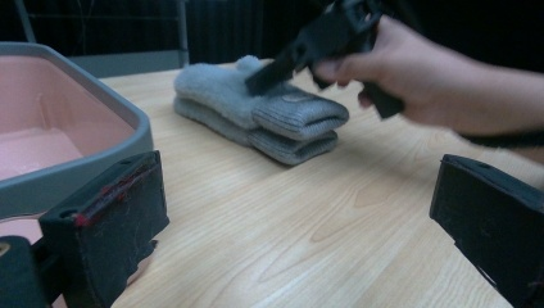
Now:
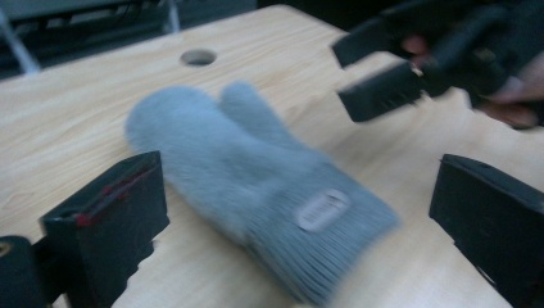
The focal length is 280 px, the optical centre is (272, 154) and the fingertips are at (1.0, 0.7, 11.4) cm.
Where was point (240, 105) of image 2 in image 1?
[247, 68]
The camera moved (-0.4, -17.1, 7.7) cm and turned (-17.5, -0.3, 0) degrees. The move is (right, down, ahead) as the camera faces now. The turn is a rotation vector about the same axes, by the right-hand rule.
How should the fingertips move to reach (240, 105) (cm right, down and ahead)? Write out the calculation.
Same point in image 1: (247, 68)
Lens distortion: small
Without the rotation = (247, 68) rotated by (17.5, 0.3, 0) degrees = (245, -39)
Disparity in y = -39 − 105 = -144 px
Pixels from centre = -39 − 154 = -193 px
Depth = (focal length × move down − pixels from centre × move ahead) / disparity = (280 × (-17.1) − (-193) × 7.7) / (-144) = (-4788 − (-1486.1)) / (-144) = -3301.9 / (-144) = 22.9 cm
Right of the camera = (x − centre x) × depth / focal length = (240 − 272) × 22.9 / 280 = -2.6 cm
Down from the camera = (y − centre y) × depth / focal length = (105 − 154) × 22.9 / 280 = -4.0 cm
Offset = (right, down, depth) − fingertips = (-2.6, -4.0, 22.9) − (1.0, 0.7, 11.4) = (-3.6, -4.7, 11.5) cm
Between the fingers? no
